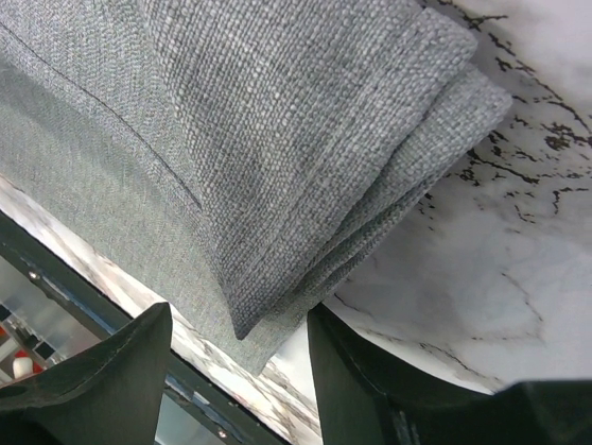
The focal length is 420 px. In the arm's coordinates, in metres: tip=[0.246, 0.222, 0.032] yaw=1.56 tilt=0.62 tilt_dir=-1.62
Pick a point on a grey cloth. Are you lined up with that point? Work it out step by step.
Grey cloth: pixel (265, 135)
Going straight down, the gripper lands at: (269, 276)
Gap right in the picture ≈ 0.010 m
Gap up in the picture ≈ 0.074 m
Picture right, in the arm's axes = (cos(yaw), sin(yaw)) = (cos(1.56), sin(1.56)) = (0.011, 1.000)
Picture up, in the arm's axes = (-sin(yaw), cos(yaw)) = (-1.000, 0.011)
Move = gap right × picture right + gap up × picture up = 0.010 × (0.011, 1.000) + 0.074 × (-1.000, 0.011) = (-0.074, 0.011) m
Target = tip + move = (0.246, 0.222) + (-0.074, 0.011) = (0.172, 0.233) m
Length of the move = √((-0.074)² + 0.011²) = 0.075 m
Lined up (within 0.02 m)? 0.075 ≥ 0.02, so no
